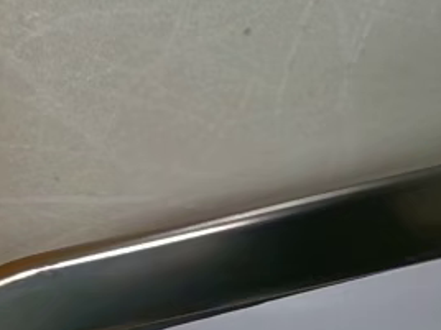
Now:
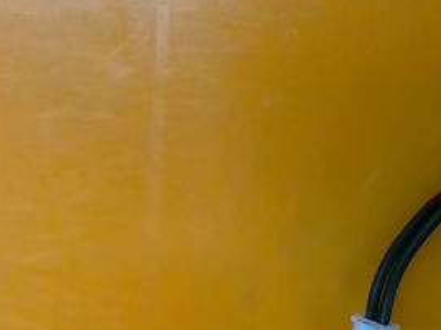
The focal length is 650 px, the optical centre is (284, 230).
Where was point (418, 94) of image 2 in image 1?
out of view
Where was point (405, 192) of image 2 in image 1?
out of view
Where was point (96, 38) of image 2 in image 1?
out of view
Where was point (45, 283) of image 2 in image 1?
out of view
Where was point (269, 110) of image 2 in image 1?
out of view
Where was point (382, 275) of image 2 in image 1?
out of view
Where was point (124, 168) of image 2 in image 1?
out of view
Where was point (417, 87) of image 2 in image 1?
out of view
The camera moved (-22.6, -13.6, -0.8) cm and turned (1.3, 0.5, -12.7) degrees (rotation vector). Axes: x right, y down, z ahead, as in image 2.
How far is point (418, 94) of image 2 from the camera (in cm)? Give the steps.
In image 1: out of view, so can't triangulate
Depth by eye ~ 8.6 cm
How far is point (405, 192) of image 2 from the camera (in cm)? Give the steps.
In image 1: out of view, so can't triangulate
Depth by eye ~ 8.9 cm
